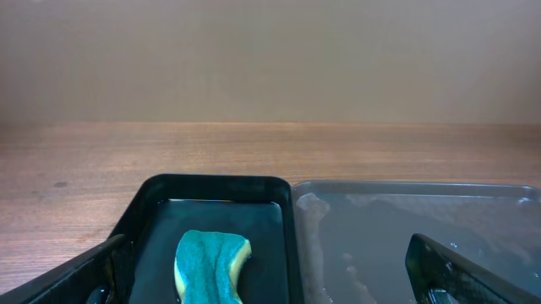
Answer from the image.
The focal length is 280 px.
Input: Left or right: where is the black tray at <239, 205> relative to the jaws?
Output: left
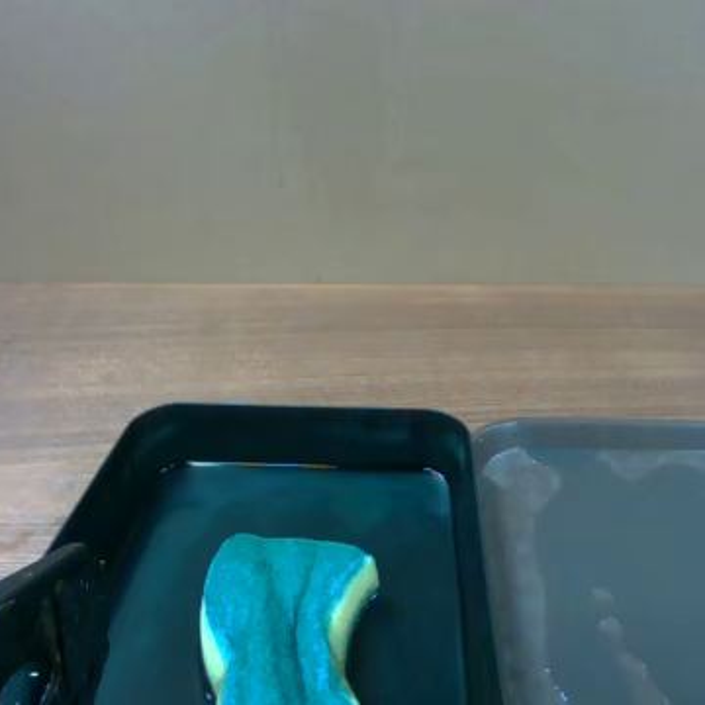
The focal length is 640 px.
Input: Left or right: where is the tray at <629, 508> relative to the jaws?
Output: right
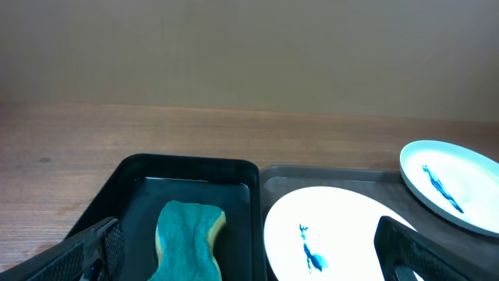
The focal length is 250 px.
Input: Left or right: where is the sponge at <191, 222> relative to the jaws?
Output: left
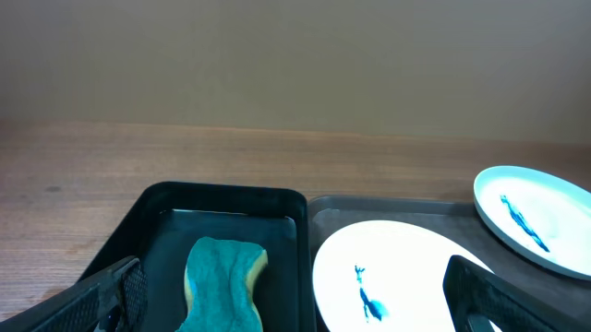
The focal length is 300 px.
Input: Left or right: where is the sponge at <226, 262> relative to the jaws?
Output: left
